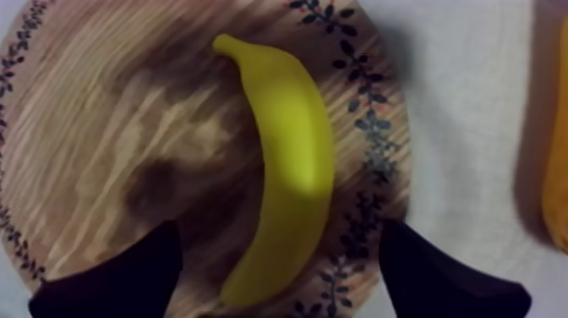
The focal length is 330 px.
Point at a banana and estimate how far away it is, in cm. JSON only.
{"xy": [279, 85], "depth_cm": 14.2}
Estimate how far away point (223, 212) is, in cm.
18.0
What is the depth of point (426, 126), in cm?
17.9
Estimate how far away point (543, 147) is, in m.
0.181
